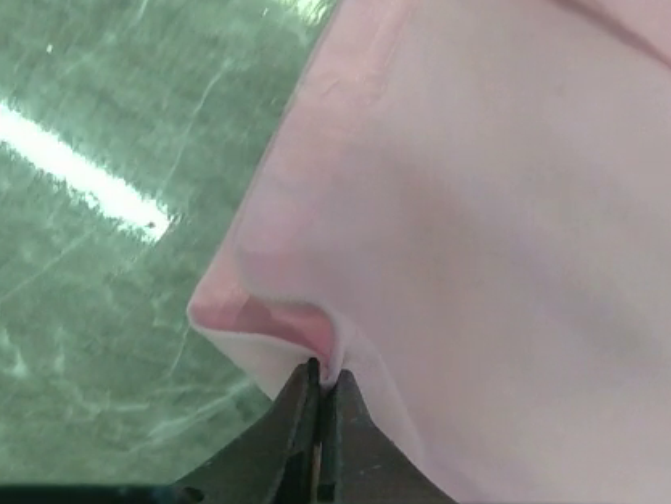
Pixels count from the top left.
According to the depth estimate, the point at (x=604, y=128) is 0.193 m from the camera.
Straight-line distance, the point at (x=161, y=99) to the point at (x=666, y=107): 0.150 m.
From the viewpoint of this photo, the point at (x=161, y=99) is 0.179 m away.
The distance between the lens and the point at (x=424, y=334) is 0.204 m.
